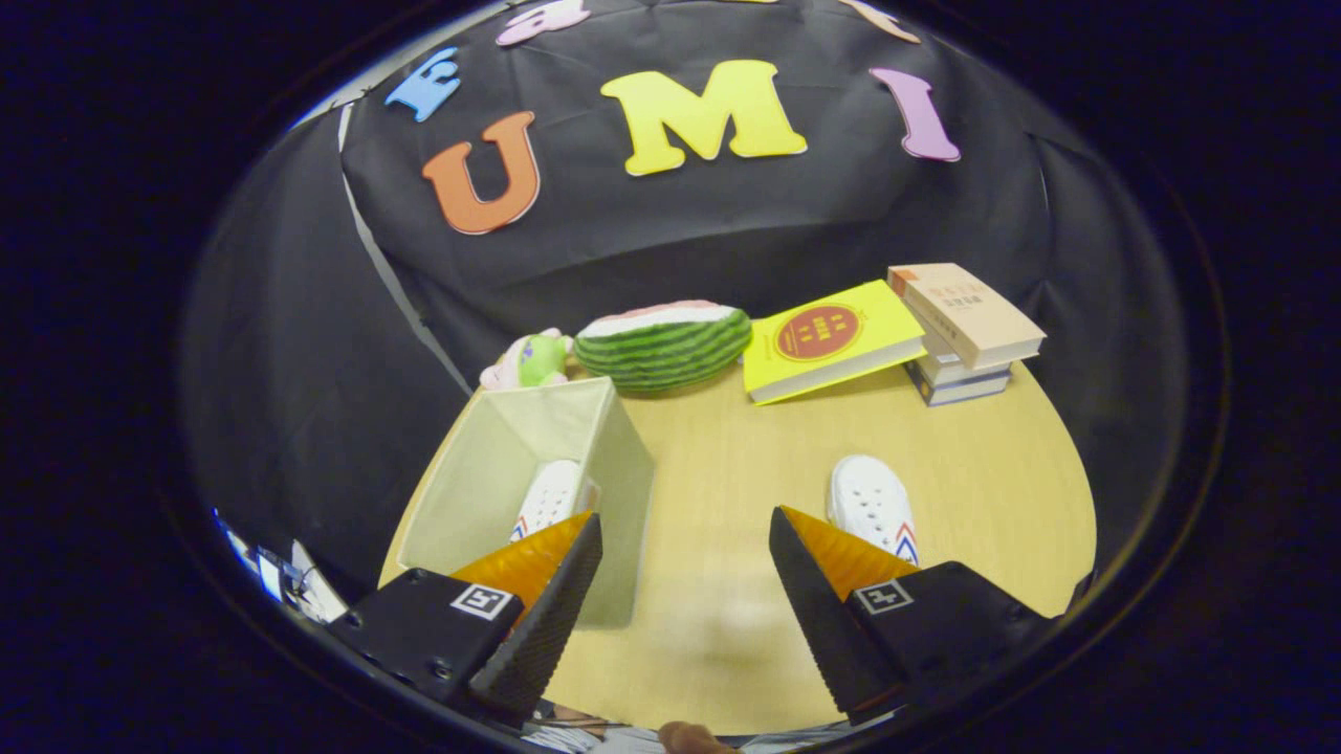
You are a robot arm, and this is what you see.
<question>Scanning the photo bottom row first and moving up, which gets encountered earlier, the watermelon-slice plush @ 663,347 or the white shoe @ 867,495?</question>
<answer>the white shoe</answer>
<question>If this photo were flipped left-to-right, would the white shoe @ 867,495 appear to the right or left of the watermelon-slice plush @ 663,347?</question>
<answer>left</answer>
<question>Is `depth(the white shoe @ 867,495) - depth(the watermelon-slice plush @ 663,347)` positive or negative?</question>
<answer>negative</answer>
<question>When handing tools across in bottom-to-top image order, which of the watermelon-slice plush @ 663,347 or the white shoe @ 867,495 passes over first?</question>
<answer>the white shoe</answer>
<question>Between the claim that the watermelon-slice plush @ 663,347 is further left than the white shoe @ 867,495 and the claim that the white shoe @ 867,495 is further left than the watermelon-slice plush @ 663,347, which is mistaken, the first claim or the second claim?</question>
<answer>the second claim</answer>
